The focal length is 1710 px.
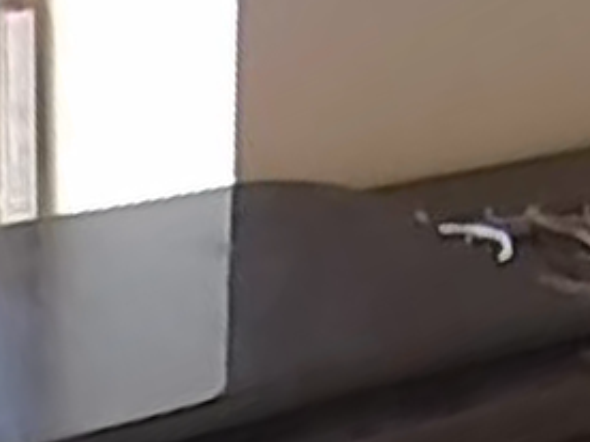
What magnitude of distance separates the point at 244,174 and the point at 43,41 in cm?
17.9

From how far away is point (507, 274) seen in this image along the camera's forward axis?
0.615m

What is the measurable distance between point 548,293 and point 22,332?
0.384 meters

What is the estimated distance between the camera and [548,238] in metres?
0.680

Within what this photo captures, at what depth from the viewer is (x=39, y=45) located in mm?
848

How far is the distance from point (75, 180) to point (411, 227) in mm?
276

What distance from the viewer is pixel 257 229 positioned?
69.1cm

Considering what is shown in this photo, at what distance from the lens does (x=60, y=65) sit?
2.794 feet

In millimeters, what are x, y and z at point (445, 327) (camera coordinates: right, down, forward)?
(54, 39, 620)

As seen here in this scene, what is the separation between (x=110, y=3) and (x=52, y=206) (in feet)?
0.378

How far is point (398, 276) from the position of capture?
2.078 ft

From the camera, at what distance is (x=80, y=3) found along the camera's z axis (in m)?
0.833

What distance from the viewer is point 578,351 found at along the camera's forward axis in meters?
0.596

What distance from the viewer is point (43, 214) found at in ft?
2.878

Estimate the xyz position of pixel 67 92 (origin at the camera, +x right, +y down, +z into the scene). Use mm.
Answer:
(-114, -64, 850)

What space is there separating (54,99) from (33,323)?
0.128 metres

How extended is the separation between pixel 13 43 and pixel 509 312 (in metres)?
0.343

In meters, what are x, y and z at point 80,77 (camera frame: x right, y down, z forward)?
(-0.107, -0.071, 0.849)
